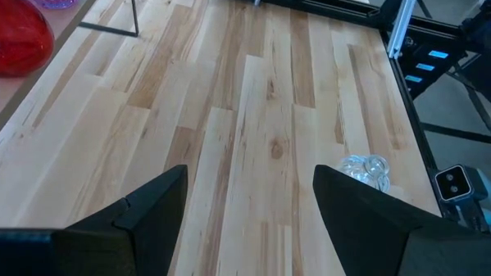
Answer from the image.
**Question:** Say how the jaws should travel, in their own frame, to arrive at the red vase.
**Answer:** Left 174 mm, up 58 mm, forward 110 mm

